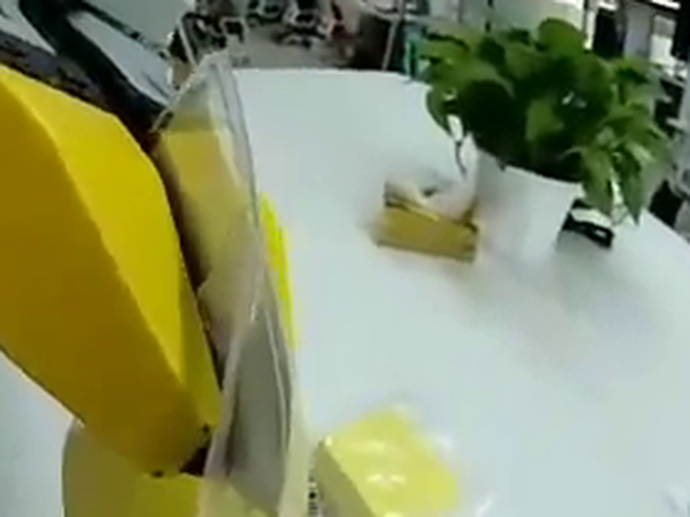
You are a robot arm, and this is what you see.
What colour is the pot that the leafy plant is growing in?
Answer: The pot is white.
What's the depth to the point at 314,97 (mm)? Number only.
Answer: 1381
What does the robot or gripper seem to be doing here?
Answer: Handling a clear plastic-like item
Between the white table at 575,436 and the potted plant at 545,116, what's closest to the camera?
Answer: white table
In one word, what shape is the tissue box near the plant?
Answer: Rectangular
